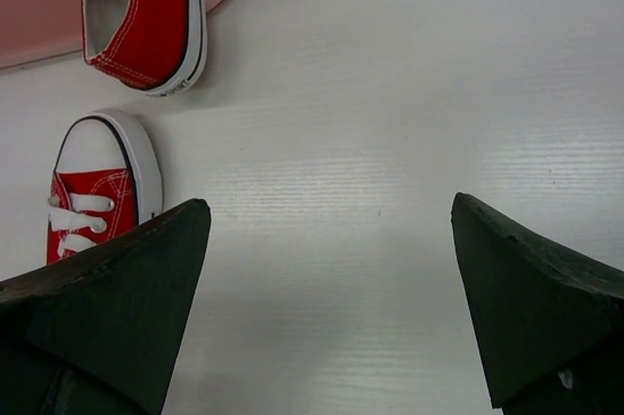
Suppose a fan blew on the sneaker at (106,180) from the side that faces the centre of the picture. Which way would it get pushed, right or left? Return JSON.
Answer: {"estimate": "left"}
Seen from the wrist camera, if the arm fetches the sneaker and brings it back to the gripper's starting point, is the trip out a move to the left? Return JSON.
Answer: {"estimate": "yes"}
